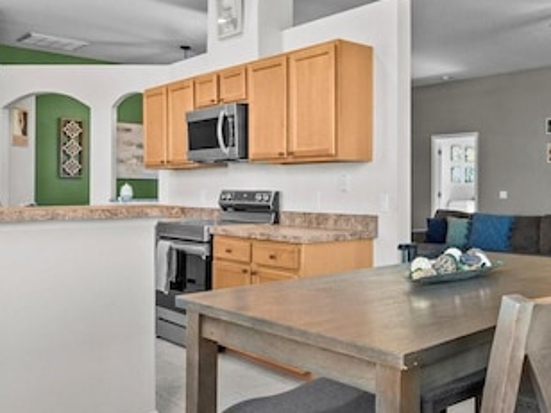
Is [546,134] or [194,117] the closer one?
[194,117]

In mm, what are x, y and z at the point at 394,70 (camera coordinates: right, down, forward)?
(822, -939, 3972)

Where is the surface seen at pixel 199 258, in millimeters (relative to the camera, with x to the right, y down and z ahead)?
(-546, 375, 4613)

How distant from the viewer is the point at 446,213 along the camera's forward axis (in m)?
7.23

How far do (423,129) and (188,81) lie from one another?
5750 millimetres

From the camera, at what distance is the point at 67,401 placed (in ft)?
9.39

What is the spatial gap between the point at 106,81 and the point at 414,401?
624cm

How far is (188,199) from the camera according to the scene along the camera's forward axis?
6265mm

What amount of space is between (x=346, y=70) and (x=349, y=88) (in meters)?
0.12

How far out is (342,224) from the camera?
4384 millimetres

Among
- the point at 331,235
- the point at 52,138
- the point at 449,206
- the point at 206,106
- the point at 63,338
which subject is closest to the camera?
the point at 63,338

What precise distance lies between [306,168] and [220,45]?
52.9 inches

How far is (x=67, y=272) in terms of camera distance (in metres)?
2.83

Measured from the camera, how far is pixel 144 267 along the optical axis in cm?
303

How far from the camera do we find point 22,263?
8.95ft

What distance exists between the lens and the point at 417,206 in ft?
33.3

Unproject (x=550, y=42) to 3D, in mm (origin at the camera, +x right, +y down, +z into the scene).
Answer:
(3313, -1987, 6705)

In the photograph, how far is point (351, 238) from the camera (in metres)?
4.01

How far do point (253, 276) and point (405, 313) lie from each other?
2739 mm

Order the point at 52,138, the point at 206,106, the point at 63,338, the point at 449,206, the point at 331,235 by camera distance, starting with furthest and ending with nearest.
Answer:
the point at 449,206 → the point at 52,138 → the point at 206,106 → the point at 331,235 → the point at 63,338

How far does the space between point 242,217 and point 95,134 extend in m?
2.55

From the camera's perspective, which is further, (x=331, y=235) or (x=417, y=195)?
(x=417, y=195)

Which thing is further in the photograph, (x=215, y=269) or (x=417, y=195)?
(x=417, y=195)
